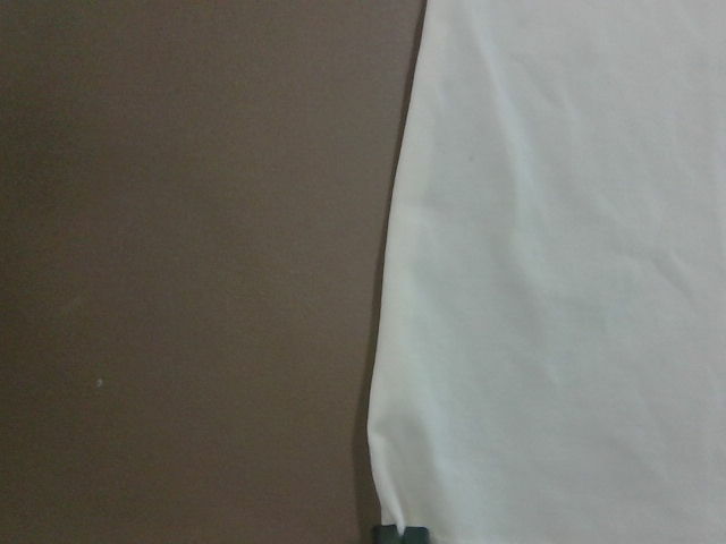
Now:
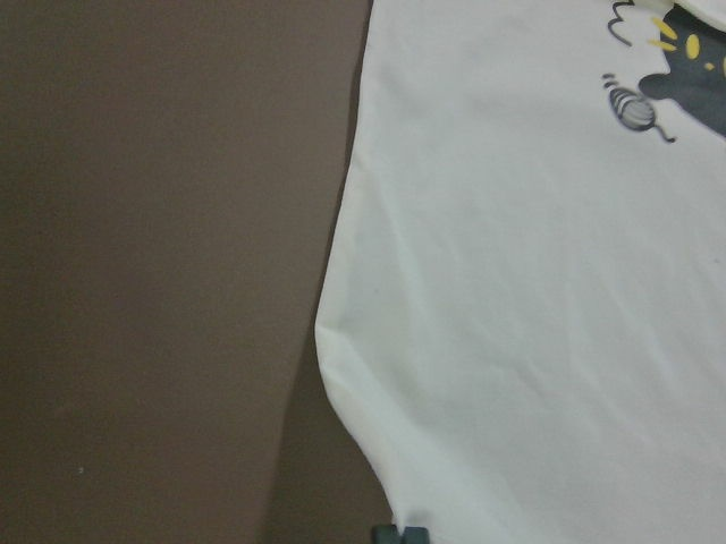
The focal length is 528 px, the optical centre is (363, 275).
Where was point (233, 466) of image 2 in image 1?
[293, 379]
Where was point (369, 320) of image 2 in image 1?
[462, 194]
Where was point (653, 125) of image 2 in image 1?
out of view
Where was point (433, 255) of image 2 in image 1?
[545, 111]
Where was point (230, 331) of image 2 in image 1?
[282, 207]
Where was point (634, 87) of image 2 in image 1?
out of view
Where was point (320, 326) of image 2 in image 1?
[398, 203]
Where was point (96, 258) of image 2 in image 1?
[103, 110]
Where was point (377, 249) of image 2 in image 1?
[470, 102]
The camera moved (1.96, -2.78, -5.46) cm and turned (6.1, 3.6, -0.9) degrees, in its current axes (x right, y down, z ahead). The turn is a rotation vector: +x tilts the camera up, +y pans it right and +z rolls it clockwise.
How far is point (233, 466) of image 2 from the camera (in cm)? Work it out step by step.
Match in image 1: (293, 379)
Lens distortion: small
With the camera's turn undone = (293, 379) rotated by (-6.1, -3.6, 0.9) degrees = (254, 439)
Shift in y = 439 − 466 = -27 px
Pixels from centre = 439 − 275 = 164 px
Depth = (focal length × move down − pixels from centre × move ahead) ÷ shift = (528 × (-2.78) − 164 × (-5.46)) ÷ (-27) = (-1467.84 − (-895.44)) ÷ (-27) = -572.4 ÷ (-27) = 21.2 cm
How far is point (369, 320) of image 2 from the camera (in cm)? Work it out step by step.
Match in image 1: (462, 194)
Lens distortion: small
With the camera's turn undone = (462, 194) rotated by (-6.1, -3.6, 0.9) degrees = (428, 253)
Shift in y = 253 − 320 = -67 px
Pixels from centre = 253 − 275 = -22 px
Depth = (focal length × move down − pixels from centre × move ahead) ÷ shift = (528 × (-2.78) − (-22) × (-5.46)) ÷ (-67) = (-1467.84 − 120.12) ÷ (-67) = -1587.96 ÷ (-67) = 23.7 cm
